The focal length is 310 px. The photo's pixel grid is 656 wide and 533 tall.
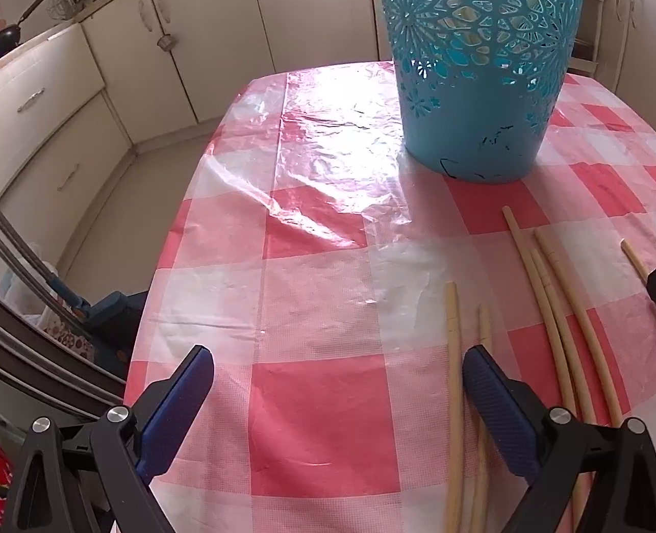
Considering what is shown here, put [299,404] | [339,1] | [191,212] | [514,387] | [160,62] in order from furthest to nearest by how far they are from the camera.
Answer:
1. [160,62]
2. [339,1]
3. [191,212]
4. [299,404]
5. [514,387]

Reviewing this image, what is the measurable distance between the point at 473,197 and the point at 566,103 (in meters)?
0.228

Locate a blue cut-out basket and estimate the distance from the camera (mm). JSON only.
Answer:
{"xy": [477, 82], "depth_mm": 123}

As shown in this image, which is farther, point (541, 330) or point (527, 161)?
point (527, 161)

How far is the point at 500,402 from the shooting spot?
0.079 metres

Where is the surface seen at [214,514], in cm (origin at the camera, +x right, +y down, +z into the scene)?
(-4.5, 9.6, 8.7)

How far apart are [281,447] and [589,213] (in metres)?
0.217

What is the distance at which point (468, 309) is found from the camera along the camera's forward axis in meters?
0.129

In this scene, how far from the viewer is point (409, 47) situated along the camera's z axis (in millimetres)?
133

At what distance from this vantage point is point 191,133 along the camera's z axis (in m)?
1.173

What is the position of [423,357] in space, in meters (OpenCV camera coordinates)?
(0.038, 0.037, 0.120)

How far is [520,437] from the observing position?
63mm

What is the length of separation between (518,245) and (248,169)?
0.600ft

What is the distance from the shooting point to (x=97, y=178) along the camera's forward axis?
981mm

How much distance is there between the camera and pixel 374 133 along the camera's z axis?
224 millimetres

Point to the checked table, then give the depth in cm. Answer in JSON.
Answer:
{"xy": [324, 419], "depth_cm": 11.0}

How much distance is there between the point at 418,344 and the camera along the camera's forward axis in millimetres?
124

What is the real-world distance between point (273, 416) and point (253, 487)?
3.1 centimetres

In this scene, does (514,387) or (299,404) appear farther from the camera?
(299,404)
